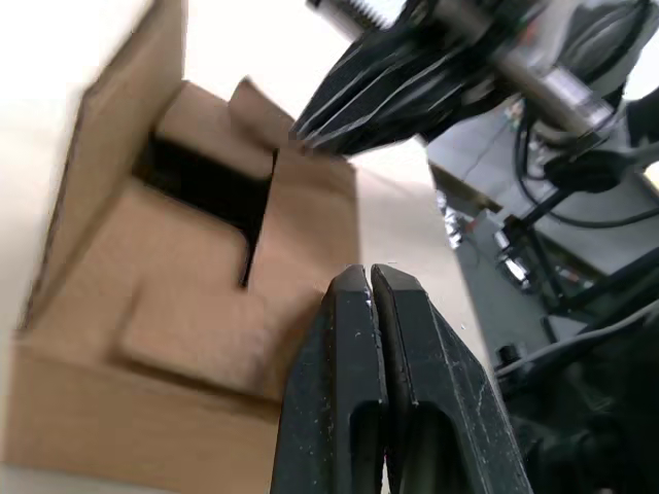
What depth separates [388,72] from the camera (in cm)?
11.3

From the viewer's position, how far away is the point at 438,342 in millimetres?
64

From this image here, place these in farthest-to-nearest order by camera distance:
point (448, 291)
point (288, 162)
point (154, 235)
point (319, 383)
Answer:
point (448, 291), point (288, 162), point (154, 235), point (319, 383)

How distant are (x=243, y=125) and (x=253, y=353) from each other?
2.92 inches

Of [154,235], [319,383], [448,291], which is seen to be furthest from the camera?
[448,291]

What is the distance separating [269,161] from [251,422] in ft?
0.24

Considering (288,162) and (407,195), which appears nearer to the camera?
(288,162)

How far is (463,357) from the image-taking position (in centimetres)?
6.4

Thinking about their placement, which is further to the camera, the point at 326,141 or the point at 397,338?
the point at 326,141

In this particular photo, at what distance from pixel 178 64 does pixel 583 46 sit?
0.709ft

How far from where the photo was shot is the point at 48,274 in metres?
0.07

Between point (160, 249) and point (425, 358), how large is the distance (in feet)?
0.19

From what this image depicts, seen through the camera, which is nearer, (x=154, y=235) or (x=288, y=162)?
(x=154, y=235)

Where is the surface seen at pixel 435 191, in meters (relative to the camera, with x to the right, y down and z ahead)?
(0.087, -0.044, 0.333)

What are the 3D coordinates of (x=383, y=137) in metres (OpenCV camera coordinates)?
(0.016, -0.032, 0.119)

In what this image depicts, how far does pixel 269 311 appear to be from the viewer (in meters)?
0.09

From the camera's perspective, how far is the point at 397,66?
0.375 ft

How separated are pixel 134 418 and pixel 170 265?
0.102 ft

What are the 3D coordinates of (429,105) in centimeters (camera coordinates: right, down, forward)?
(2.9, -4.1, 11.8)

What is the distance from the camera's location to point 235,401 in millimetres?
78

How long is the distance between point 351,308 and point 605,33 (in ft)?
0.78

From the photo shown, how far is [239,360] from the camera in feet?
0.26

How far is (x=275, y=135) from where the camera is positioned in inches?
5.02
